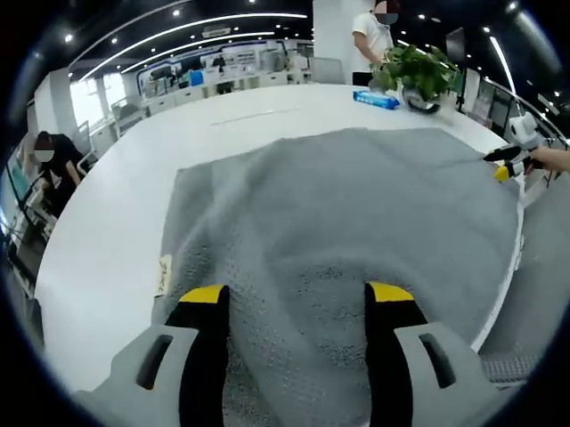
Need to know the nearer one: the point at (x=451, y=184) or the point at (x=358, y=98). the point at (x=451, y=184)
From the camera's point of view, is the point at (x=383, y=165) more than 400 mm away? no
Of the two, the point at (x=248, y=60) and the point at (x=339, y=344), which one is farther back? the point at (x=248, y=60)
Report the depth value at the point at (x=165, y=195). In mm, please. approx. 210 mm
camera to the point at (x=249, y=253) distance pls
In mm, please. approx. 135 mm
